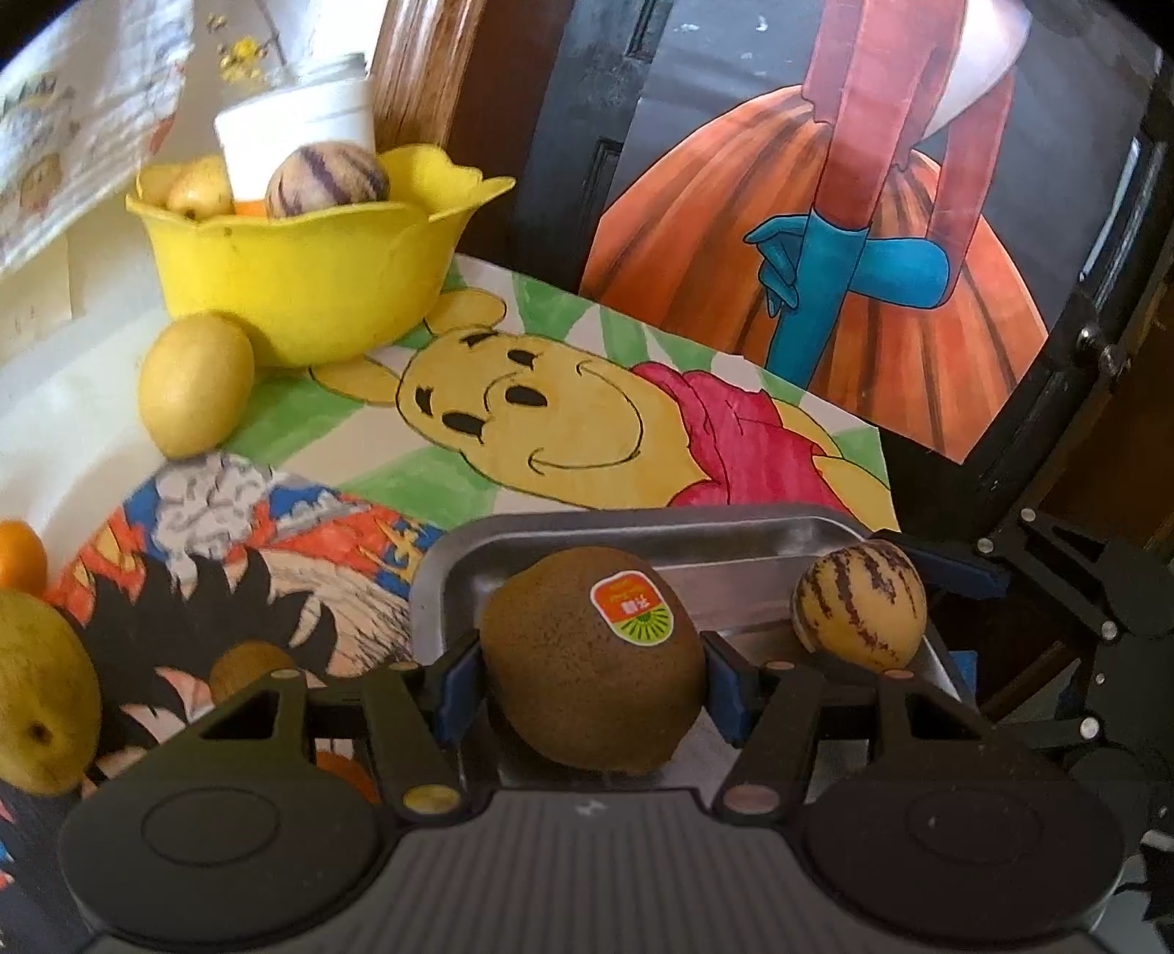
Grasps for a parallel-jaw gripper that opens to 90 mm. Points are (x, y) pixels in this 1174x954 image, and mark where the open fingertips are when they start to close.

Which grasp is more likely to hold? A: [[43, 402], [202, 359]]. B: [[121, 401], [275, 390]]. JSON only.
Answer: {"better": "B", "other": "slips"}

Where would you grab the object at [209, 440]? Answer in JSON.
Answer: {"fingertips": [[109, 406], [290, 378]]}

